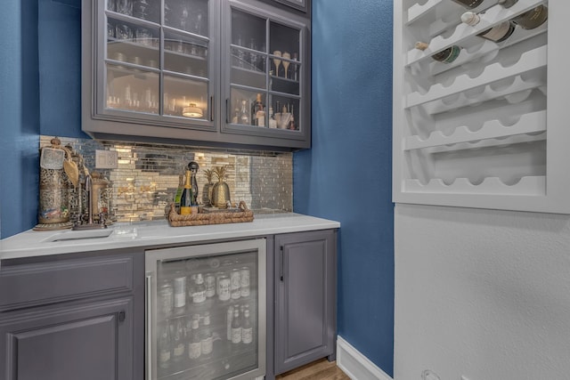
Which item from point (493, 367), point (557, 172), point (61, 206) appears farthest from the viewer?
point (61, 206)

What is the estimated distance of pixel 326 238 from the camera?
65.7 inches

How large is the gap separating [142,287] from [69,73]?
1.35 metres

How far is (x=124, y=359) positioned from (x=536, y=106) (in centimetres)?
186

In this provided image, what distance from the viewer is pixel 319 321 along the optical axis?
5.42 feet

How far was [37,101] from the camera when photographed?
4.94 ft

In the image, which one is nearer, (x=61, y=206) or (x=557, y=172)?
(x=557, y=172)

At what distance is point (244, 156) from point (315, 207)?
0.68 m

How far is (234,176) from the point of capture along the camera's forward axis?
6.73ft

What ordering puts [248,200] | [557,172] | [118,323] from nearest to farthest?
1. [557,172]
2. [118,323]
3. [248,200]

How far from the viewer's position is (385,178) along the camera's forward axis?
1.38 meters

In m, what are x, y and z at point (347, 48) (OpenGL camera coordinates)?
(0.38, 0.86, -1.62)

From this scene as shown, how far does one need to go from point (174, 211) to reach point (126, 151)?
1.73ft

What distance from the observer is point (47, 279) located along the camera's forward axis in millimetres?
1068

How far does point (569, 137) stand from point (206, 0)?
185cm

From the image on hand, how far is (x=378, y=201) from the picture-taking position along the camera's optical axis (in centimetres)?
143

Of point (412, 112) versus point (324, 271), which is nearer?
point (412, 112)

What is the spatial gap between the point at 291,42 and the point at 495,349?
203 cm

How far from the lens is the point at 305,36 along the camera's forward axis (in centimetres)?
195

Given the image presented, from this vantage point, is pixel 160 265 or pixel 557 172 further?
pixel 160 265

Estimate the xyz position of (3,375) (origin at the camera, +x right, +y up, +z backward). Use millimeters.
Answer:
(-1065, -700, -1011)

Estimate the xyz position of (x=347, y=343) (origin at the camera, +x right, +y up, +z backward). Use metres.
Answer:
(0.38, -0.94, -1.63)

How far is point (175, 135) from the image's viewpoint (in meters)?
1.58
